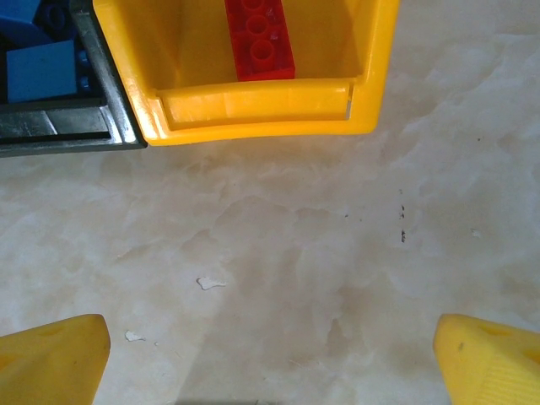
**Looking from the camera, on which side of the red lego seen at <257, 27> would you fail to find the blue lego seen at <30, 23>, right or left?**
right

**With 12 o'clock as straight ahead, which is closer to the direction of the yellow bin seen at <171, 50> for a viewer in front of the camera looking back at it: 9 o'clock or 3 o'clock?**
3 o'clock

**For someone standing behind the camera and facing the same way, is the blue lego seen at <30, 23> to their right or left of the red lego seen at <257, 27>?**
left

